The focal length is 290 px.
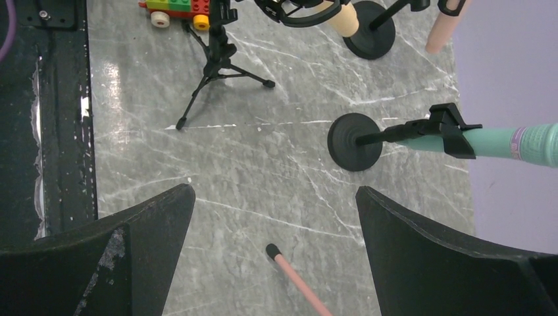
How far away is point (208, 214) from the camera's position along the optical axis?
0.46 m

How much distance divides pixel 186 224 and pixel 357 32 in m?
0.52

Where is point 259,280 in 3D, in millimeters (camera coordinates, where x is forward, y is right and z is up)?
(477, -41, -208)

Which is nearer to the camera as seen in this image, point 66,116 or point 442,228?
point 442,228

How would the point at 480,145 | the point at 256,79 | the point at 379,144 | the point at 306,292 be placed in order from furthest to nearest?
the point at 379,144 > the point at 256,79 > the point at 306,292 > the point at 480,145

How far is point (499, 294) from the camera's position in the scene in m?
0.05

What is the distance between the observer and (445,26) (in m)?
0.44

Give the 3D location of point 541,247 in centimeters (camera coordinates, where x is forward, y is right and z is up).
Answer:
(49.3, 44.9, -15.9)

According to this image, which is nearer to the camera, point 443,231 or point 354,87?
point 443,231

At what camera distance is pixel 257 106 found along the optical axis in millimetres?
498

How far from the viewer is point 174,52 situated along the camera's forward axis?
1.533 feet

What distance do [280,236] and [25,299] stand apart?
45.0cm

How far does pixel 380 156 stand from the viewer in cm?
54.5

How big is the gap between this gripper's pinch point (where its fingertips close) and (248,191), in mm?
341

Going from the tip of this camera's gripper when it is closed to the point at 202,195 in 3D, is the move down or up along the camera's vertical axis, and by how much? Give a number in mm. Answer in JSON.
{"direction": "down", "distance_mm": 44}

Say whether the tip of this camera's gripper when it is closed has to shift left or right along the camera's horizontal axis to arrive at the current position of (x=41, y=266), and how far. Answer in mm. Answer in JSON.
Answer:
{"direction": "left", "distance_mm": 44}

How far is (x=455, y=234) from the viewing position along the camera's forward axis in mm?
84

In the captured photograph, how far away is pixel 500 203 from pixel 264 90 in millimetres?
507

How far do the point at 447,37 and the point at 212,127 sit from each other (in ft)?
1.34

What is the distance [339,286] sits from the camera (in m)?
0.51

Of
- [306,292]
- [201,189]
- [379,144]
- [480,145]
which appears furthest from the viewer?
[379,144]

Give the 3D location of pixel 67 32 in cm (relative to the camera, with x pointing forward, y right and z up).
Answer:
(42.6, -32.7, 18.7)

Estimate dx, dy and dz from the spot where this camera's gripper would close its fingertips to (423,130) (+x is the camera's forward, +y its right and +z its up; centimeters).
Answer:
(20.8, 18.1, 5.2)

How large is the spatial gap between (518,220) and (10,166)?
834 millimetres

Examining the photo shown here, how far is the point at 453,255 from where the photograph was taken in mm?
65

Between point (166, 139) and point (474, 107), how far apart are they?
607mm
